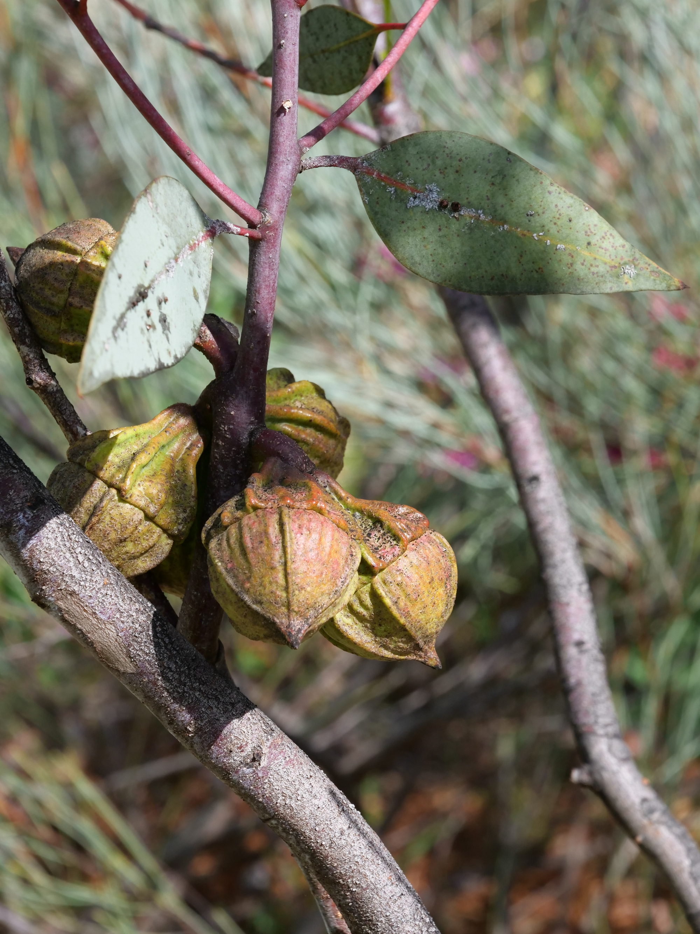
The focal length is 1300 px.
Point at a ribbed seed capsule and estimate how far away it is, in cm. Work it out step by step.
Location: (134, 486)
Opposite edges: (99, 546), (183, 405)
Apparent span = sqrt((183 - 99)^2 + (546 - 405)^2) = 164 px
Actual span: about 3.4 cm
Distance from the camera = focal length * actual span / apparent span = 1300 * 3.4 / 164 = 27.0 cm
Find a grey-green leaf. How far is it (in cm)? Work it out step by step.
Location: (495, 223)
Opposite edges: (355, 173), (682, 288)
Apparent span = sqrt((682 - 355)^2 + (288 - 173)^2) = 347 px
Actual span: about 6.8 cm
Distance from the camera = focal length * actual span / apparent span = 1300 * 6.8 / 347 = 25.5 cm
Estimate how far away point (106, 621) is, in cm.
24.4
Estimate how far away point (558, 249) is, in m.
0.249
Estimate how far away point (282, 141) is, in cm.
24.2
